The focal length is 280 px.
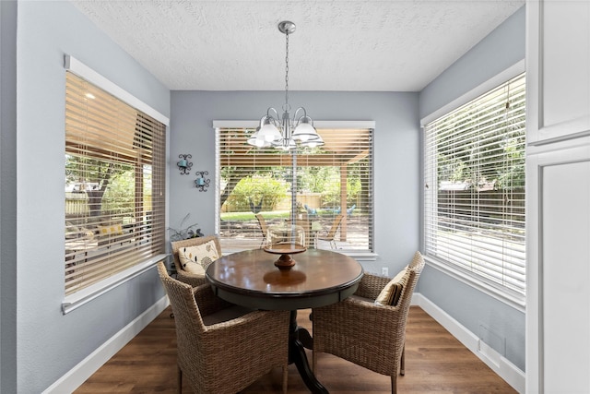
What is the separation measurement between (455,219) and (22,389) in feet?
11.1

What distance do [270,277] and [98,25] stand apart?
2.25 metres

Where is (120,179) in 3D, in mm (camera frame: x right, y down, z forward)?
(-1564, -157, 2490)

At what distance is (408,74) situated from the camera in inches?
114

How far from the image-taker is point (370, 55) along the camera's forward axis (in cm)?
250

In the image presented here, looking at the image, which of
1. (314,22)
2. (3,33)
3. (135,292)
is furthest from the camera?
(135,292)

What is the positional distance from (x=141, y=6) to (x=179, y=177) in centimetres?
185

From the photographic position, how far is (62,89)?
70.6 inches

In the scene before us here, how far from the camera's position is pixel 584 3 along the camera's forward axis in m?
0.69

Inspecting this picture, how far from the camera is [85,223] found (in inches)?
80.9

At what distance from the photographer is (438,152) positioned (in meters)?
3.02

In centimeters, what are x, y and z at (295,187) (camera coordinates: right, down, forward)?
(1, -11, 343)

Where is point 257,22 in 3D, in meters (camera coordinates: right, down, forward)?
(-0.27, -1.28, 2.04)

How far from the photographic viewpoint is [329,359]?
87.9 inches

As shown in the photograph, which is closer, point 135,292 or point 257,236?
point 135,292

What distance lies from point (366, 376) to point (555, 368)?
149cm

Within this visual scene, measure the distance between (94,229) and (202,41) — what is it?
1724mm

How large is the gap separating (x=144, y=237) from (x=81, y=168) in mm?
1061

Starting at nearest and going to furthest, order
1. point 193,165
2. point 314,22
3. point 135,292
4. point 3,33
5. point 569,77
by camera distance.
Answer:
point 569,77, point 3,33, point 314,22, point 135,292, point 193,165

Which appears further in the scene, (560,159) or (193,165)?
(193,165)

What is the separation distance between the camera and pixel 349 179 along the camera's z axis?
11.3 ft

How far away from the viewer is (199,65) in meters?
2.70

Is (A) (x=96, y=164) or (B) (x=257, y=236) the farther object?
(B) (x=257, y=236)
